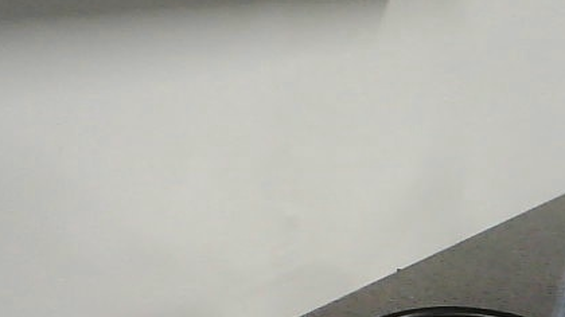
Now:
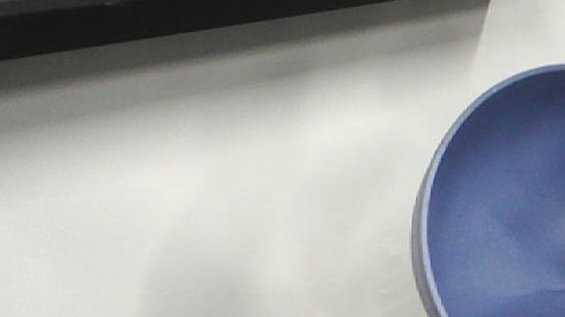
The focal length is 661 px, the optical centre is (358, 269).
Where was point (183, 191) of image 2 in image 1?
[54, 125]
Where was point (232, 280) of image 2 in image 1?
[109, 230]
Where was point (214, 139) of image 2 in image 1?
[93, 69]
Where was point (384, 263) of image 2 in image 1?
[280, 224]
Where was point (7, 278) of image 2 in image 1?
out of view
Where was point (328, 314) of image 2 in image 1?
[218, 275]
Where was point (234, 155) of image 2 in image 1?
[117, 90]
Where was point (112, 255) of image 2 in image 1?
out of view
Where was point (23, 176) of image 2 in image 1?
out of view
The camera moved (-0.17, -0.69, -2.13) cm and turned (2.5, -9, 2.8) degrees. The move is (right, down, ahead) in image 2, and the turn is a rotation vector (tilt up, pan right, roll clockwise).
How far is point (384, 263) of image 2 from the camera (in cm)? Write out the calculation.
Match in image 1: (280, 224)
Lens distortion: small
Corrected for the turn = (280, 224) rotated by (-2.5, 9, -2.8) degrees = (383, 254)
Disparity in y = 254 - 263 = -9 px, too small to triangulate
Estimated depth ≈ 54.0 cm
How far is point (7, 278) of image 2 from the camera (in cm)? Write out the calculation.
Match in image 1: out of view, so can't triangulate
Estimated depth ≈ 36.5 cm
